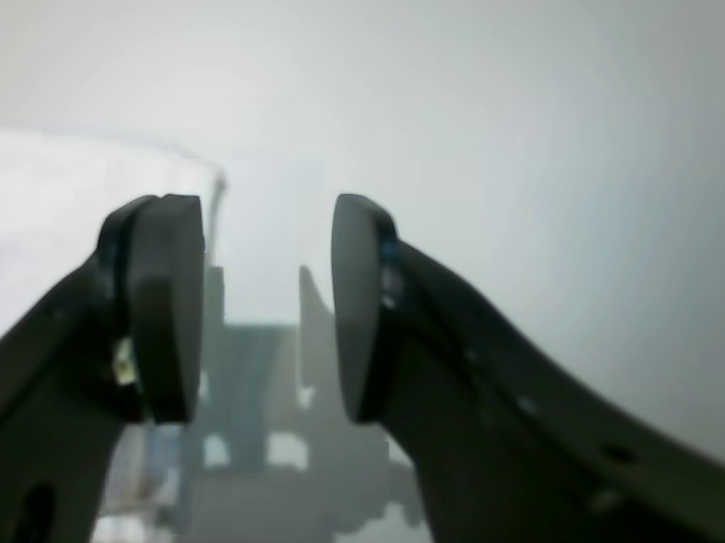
(1) Which is the more distant of the spot at (483,155) and the spot at (478,518)?
Solution: The spot at (483,155)
(2) From where this photo was taken, how far away is the spot at (696,231)? A rough figure will do. Spell it out.
Solution: Twenty-four centimetres
(3) Please tell me the depth of the spot at (693,152) as seen from the camera. A rough figure will do. Spell it out.
Solution: Twenty-four centimetres
(4) How far would I have to move to get from the spot at (226,176) to the spot at (483,155) in a straight line? A rough figure will do. Spell it out.
Solution: Ten centimetres
